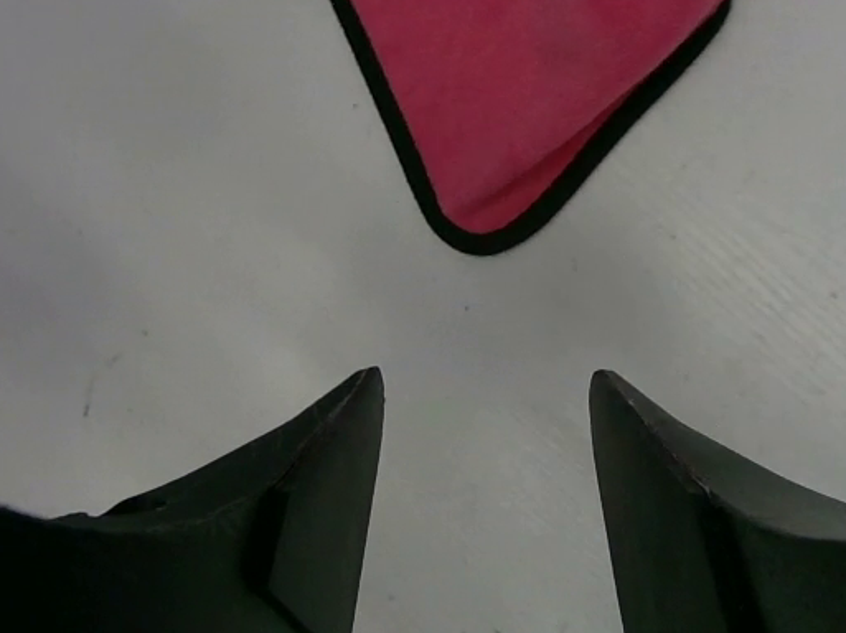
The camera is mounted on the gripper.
**Question:** Sideways distance, fingertips to the pink-red towel at x=517, y=27? Answer in mm. Just the number. Use signs: + is right.
**Answer:** 12

**Question:** Project the fingertip-to-pink-red towel at x=517, y=27 vector onto the approach axis: how long is it? Answer in mm. Just the number.
**Answer:** 175

